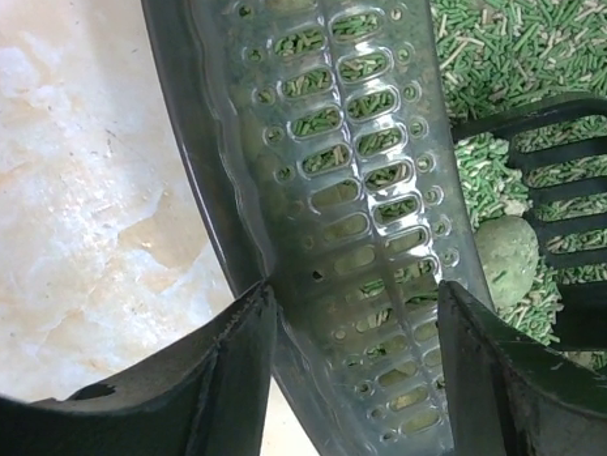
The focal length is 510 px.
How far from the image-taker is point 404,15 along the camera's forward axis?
13.0cm

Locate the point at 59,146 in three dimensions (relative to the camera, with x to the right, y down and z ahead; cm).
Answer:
(-9.1, -3.0, 20.0)

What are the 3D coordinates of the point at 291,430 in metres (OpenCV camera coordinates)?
(-0.005, 0.096, 0.243)

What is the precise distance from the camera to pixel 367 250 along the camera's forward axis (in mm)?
143

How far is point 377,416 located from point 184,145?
9.8cm

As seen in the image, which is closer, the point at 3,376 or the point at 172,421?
the point at 172,421

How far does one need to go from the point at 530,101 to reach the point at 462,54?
34 mm

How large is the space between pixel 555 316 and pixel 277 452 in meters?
0.143

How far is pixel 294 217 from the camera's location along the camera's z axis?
0.138 meters

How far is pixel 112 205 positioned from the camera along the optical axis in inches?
8.16

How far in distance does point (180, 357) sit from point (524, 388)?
0.059m

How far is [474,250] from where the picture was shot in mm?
151

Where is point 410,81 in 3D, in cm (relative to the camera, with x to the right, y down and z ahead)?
(2.9, -3.9, 13.5)

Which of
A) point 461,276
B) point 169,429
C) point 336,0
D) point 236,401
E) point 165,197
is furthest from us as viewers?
point 165,197

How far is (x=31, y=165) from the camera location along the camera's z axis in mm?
201

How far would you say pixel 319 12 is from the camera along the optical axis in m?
0.126

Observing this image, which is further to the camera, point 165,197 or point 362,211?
point 165,197

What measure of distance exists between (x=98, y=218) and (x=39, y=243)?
2.5 centimetres

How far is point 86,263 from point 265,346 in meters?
0.110

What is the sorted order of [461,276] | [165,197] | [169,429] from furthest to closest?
[165,197]
[461,276]
[169,429]

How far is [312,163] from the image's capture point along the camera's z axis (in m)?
0.135

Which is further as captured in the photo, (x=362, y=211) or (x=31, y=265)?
(x=31, y=265)

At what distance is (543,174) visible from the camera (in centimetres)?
18.5
